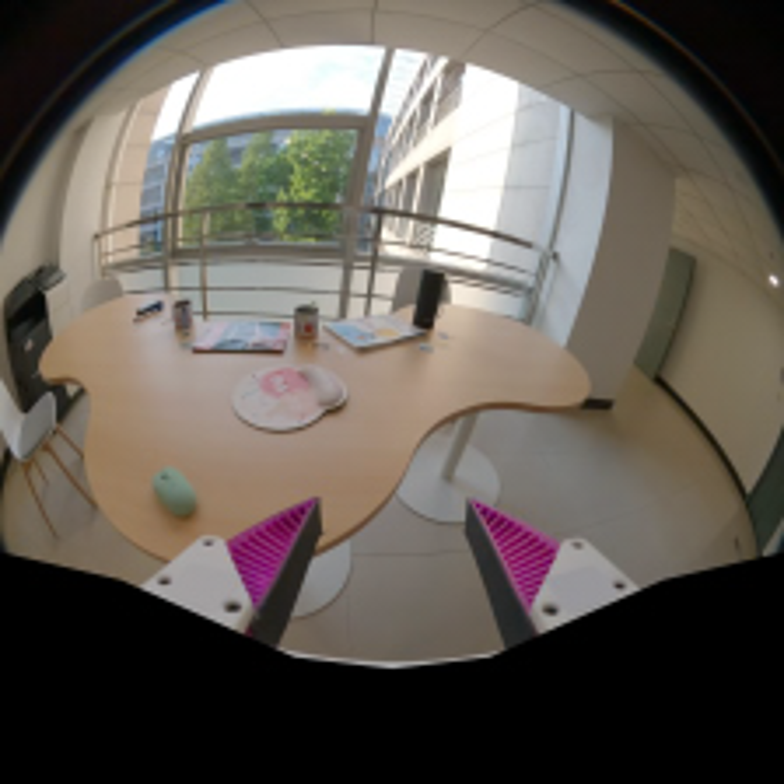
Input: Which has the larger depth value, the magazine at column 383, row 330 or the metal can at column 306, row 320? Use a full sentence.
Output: Between the magazine at column 383, row 330 and the metal can at column 306, row 320, the greater distance from the camera belongs to the magazine.
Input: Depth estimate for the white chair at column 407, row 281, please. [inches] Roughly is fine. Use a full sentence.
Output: The white chair at column 407, row 281 has a depth from the camera of 67 inches.
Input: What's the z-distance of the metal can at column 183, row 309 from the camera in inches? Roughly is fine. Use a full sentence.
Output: Looking through the camera, the metal can at column 183, row 309 is about 31 inches away.
